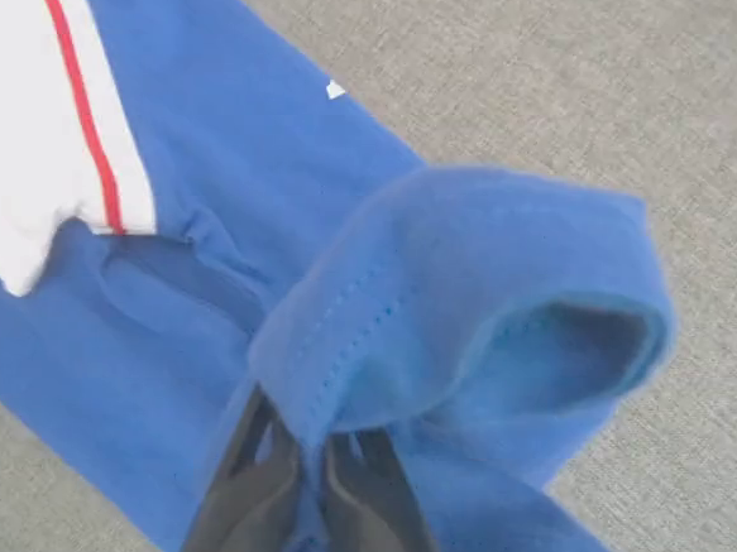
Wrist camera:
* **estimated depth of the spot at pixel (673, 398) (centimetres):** 21.4
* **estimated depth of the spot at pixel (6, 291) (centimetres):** 20.3
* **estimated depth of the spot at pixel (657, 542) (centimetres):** 20.5
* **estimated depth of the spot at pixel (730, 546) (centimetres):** 20.7
